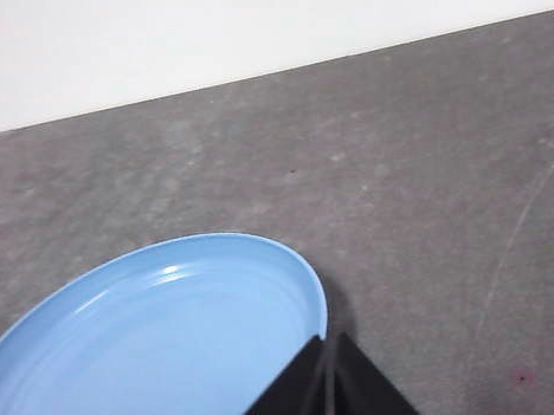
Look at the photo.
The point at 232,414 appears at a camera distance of 10.2 in.
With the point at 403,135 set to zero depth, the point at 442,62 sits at 4.8 in.
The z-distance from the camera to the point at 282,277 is 12.7 in.
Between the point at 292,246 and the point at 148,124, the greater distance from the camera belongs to the point at 148,124.
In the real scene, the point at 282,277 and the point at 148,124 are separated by 16.4 in, point to point.
